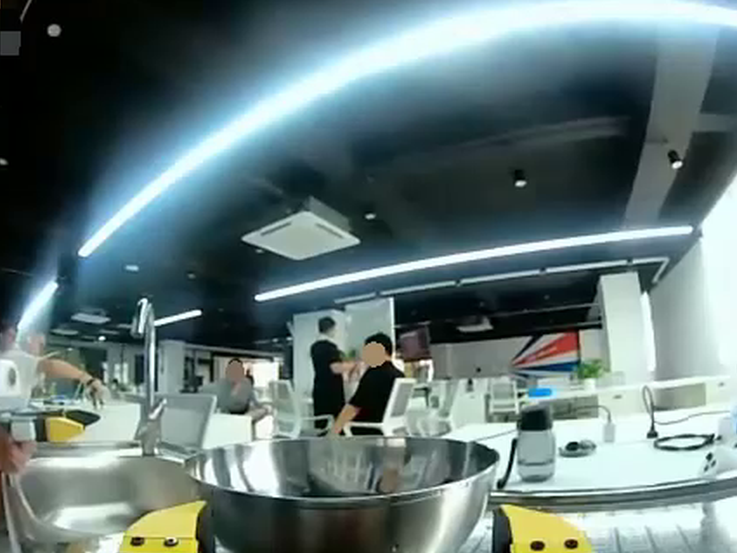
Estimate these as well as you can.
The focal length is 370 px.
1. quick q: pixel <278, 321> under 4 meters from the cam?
no
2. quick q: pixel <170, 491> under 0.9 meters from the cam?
yes
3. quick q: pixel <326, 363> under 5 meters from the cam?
yes
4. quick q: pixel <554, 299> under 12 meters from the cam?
yes
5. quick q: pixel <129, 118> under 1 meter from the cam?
no
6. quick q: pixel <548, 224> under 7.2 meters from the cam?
yes
